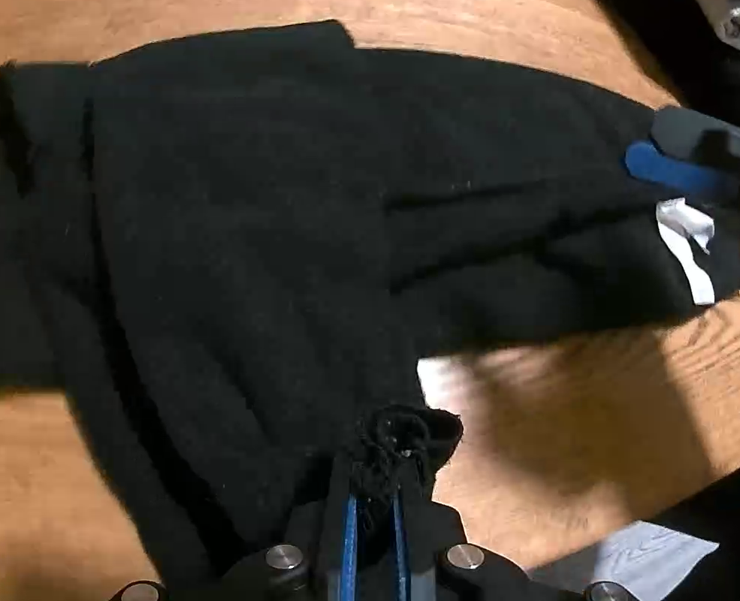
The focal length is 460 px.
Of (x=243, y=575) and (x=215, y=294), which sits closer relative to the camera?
(x=243, y=575)

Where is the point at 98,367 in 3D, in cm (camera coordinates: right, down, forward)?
(-9.1, 2.0, 13.6)

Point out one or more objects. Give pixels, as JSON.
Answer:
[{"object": "black garment", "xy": [258, 216]}, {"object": "white label", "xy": [676, 231]}]

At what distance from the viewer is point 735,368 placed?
0.769 feet

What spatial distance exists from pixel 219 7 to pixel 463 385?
9.76 inches

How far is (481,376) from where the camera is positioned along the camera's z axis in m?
0.18

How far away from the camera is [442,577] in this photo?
0.228 feet

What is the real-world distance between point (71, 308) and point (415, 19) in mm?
257

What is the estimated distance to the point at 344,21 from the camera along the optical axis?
244 millimetres

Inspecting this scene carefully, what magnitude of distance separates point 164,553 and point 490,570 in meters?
0.11

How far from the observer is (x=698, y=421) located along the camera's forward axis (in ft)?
0.69

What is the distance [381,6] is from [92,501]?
1.008ft

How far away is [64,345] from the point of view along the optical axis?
0.13 m

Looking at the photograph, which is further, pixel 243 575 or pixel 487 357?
pixel 487 357

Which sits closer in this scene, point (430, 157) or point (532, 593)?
point (532, 593)

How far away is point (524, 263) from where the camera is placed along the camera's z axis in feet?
0.66

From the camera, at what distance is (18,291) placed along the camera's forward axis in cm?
13.2

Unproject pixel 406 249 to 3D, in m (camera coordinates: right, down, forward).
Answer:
(0.014, -0.020, 0.179)
